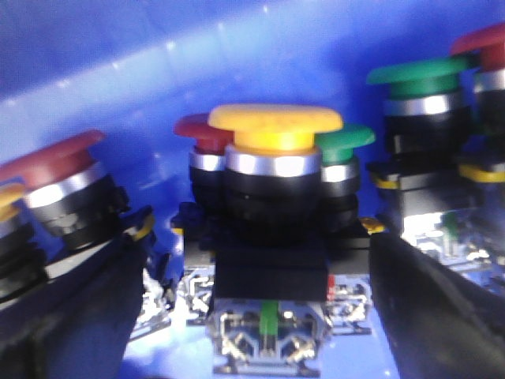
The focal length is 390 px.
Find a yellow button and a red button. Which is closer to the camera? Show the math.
Yellow button: pixel (267, 129), depth ≈ 10.2 cm
Red button: pixel (50, 165), depth ≈ 12.9 cm
Comparison: 10.2 < 12.9
Answer: yellow button
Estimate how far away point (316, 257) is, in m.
0.110
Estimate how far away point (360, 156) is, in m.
0.164
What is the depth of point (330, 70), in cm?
16.0
